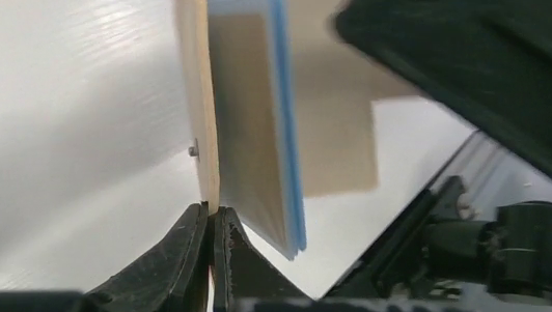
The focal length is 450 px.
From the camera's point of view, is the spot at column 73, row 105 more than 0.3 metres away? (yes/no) no
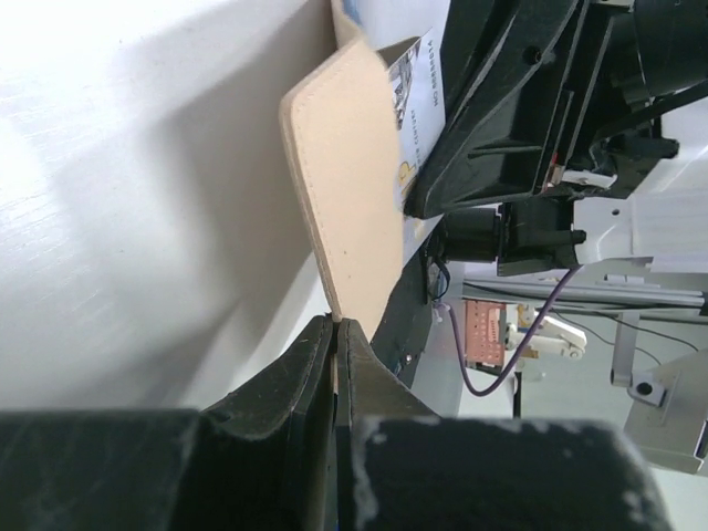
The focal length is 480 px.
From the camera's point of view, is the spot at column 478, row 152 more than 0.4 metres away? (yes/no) no
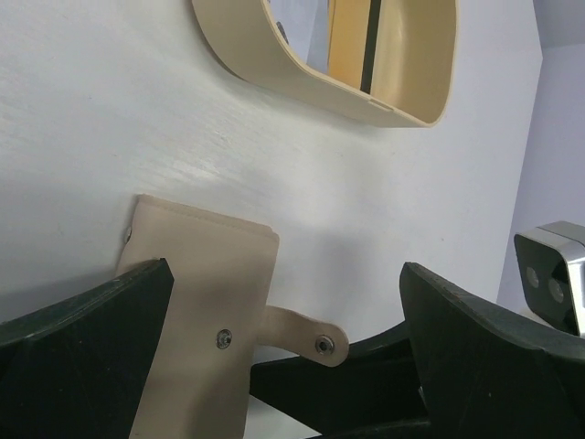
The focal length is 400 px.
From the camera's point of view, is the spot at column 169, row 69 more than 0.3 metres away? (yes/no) no
